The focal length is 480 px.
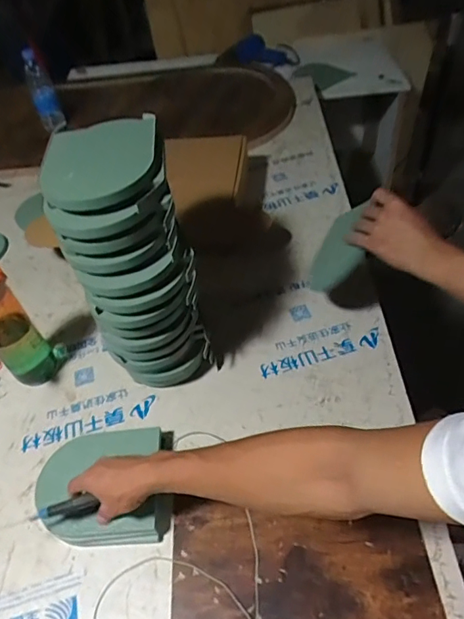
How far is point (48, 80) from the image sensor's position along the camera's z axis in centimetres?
125.8

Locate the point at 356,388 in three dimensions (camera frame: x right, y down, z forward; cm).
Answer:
(19.8, 12.5, 75.8)

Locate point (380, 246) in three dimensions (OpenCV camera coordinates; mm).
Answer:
(205, -87, 655)

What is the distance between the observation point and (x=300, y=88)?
1.563m

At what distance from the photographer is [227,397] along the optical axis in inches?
30.20

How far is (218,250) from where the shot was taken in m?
0.908

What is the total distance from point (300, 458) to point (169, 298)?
0.287 m

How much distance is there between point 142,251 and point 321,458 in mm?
320

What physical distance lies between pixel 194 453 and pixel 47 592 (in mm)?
297

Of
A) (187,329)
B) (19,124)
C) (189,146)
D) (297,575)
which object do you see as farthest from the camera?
(19,124)

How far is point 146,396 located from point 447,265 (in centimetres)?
49.8

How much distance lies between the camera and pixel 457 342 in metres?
1.070

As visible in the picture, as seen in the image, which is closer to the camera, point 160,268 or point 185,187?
point 160,268

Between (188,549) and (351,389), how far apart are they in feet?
1.106

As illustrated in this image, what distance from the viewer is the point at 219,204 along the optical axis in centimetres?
92.0

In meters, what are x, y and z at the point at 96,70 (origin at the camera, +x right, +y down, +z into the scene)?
(-0.491, -0.864, 1.724)

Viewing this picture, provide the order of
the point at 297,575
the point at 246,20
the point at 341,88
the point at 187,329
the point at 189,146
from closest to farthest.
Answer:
the point at 297,575 < the point at 187,329 < the point at 189,146 < the point at 341,88 < the point at 246,20

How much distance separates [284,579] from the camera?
592 mm

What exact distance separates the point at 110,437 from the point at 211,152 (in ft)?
2.141

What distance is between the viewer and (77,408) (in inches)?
31.16

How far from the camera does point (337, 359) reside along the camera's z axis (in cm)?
80.4

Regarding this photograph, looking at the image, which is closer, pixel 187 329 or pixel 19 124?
pixel 187 329
